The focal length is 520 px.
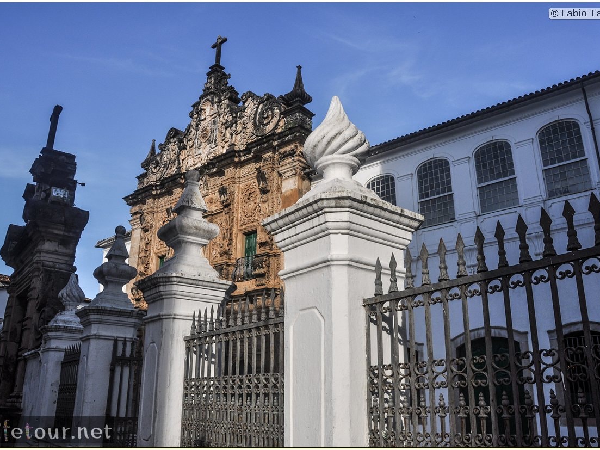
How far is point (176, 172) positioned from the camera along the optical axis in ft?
68.4

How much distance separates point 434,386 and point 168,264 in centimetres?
315

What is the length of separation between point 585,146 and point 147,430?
11.1 m

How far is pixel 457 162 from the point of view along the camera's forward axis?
13.2m

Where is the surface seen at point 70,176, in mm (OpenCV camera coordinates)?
(-5717, -1220, 12939)

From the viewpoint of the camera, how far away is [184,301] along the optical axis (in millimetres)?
4702

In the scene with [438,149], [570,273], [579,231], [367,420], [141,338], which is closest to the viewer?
[570,273]

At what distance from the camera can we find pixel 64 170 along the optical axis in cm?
1296

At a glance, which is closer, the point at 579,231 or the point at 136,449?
the point at 136,449

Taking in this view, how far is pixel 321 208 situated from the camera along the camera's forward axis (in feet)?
10.3

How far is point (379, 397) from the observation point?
9.23ft

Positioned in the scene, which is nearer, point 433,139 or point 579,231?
point 579,231

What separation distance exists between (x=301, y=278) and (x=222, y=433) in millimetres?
1357

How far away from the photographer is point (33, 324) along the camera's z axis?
1100cm

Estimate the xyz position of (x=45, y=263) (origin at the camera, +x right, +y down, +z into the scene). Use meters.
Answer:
(-5.56, 0.84, 11.36)

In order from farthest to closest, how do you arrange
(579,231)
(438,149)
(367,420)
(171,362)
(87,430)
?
(438,149) → (579,231) → (87,430) → (171,362) → (367,420)

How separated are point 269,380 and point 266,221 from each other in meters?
1.07

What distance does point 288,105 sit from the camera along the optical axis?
59.2 ft

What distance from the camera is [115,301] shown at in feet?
19.2

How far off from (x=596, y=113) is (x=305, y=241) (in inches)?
426

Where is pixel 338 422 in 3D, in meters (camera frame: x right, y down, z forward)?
(0.21, 1.07, 2.78)

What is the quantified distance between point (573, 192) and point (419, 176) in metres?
3.75

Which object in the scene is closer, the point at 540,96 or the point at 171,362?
the point at 171,362
